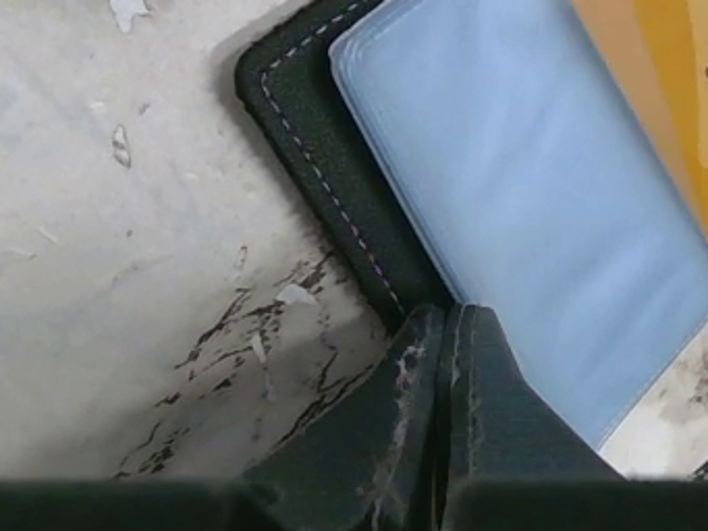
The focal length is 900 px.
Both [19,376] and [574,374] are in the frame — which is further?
[574,374]

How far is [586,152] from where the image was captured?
155 mm

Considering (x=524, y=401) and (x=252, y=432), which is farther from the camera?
(x=252, y=432)

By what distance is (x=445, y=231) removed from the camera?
0.470 ft

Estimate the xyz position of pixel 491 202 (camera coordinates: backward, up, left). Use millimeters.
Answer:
(-147, 10, -23)

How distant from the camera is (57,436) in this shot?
133mm

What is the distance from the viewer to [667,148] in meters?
0.163

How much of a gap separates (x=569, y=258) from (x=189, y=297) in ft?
0.215

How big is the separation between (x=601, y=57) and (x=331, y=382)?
7.2 cm

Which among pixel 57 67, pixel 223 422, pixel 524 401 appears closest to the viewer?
pixel 524 401

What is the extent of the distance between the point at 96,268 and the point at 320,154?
0.034 metres

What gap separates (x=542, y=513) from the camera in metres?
0.033

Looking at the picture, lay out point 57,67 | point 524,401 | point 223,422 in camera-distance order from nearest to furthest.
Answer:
1. point 524,401
2. point 57,67
3. point 223,422

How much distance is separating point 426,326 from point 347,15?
4.7 centimetres

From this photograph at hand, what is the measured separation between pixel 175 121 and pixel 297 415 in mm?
52

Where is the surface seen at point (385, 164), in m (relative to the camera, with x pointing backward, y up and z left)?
(-0.136, 0.015, -0.005)

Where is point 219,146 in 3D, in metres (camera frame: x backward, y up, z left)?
(-0.133, 0.017, 0.019)

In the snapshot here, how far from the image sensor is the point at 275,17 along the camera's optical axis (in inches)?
5.18

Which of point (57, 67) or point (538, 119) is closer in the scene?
point (57, 67)

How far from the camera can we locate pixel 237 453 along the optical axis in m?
0.147

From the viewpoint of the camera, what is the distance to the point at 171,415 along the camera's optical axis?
14.0 cm

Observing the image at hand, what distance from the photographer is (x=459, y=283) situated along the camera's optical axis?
147 mm

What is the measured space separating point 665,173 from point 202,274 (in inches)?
3.44
